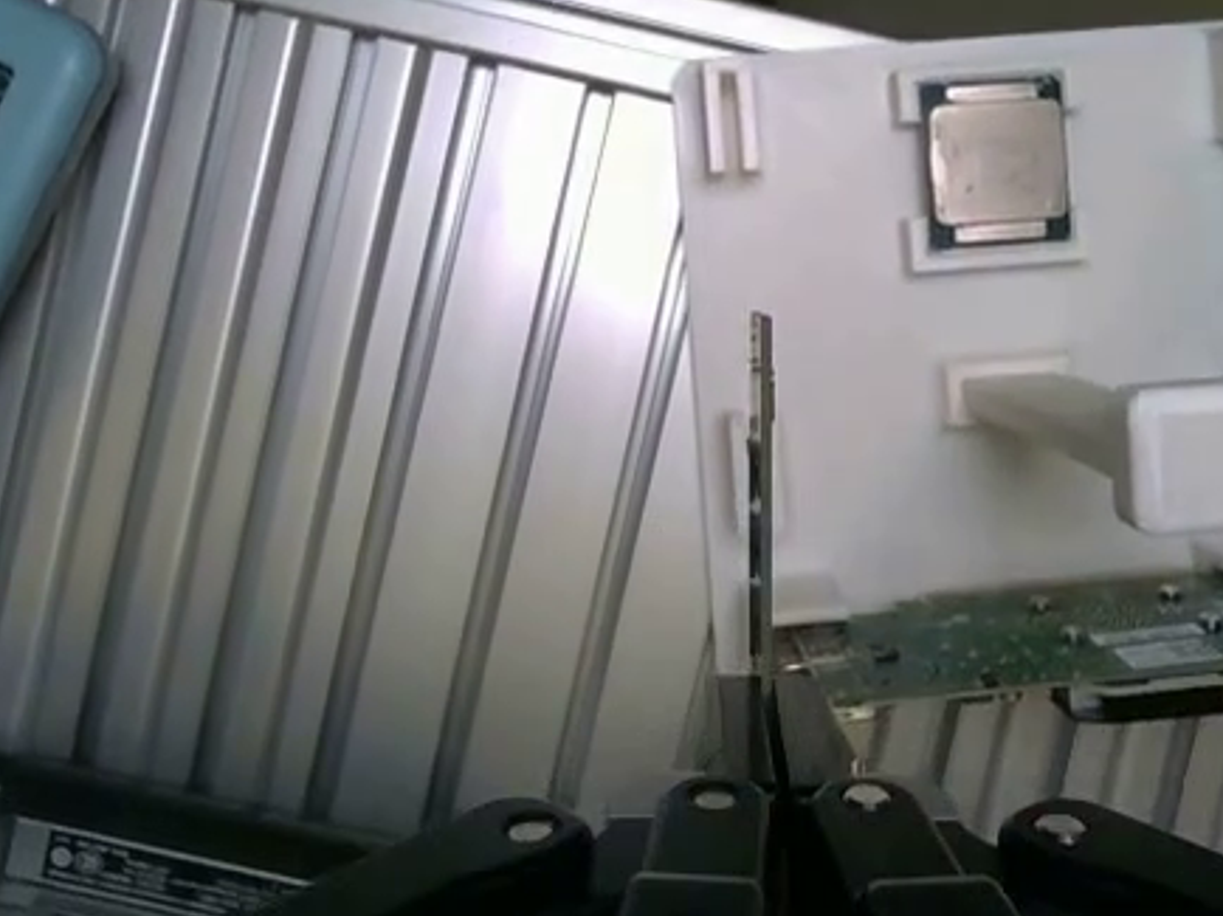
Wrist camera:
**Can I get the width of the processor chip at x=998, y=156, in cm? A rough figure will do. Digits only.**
4

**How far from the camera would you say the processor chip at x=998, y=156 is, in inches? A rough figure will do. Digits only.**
14

